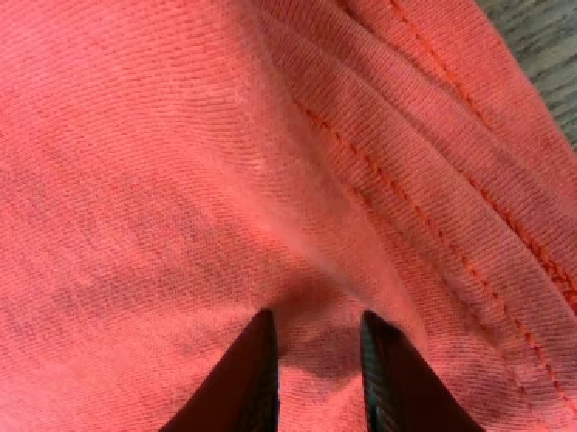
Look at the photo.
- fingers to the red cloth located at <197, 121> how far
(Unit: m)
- approximately 0.047 meters
